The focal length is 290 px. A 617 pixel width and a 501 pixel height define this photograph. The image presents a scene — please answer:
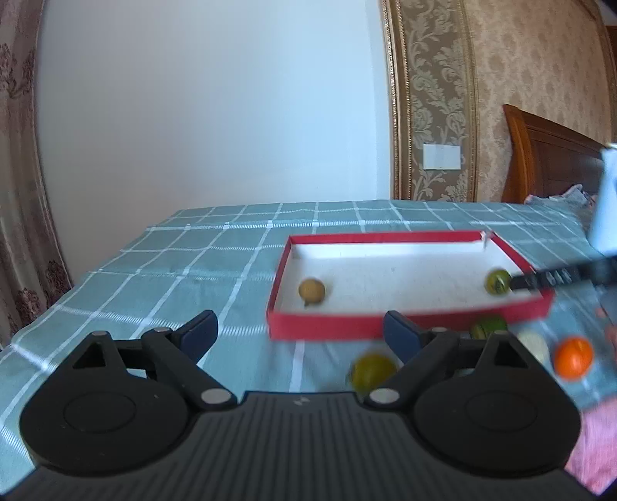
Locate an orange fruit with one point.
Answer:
(573,357)

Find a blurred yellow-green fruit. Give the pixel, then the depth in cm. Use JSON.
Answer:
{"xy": [373, 370], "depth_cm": 18.4}

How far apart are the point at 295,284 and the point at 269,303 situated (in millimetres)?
90

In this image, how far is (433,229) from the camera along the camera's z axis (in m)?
0.508

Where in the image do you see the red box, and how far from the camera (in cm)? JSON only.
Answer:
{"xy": [321, 330], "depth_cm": 24.9}

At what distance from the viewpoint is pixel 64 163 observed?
72.5 centimetres

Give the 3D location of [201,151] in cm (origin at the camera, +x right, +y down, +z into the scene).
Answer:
(-31.2, -29.2, 83.8)

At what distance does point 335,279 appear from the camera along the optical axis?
0.358 metres

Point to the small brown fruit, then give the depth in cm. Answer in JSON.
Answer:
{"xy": [311, 291], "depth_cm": 29.8}

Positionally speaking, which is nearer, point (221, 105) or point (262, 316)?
point (262, 316)

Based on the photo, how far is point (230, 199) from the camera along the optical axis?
2.986ft

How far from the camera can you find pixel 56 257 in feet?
2.590

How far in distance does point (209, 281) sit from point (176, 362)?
12.31 inches

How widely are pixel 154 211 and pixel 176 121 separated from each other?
307mm

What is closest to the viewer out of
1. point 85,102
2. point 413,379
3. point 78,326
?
point 413,379

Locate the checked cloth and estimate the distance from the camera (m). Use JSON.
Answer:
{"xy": [186, 278], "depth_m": 0.381}

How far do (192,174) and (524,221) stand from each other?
0.951 m

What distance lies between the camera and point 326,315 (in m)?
0.241

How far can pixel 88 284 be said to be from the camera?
1.205 feet

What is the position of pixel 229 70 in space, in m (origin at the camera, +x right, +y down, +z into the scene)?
(-0.222, -0.540, 0.762)

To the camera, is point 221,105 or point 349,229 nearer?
point 349,229

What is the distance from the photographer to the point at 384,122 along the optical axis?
86.4 centimetres
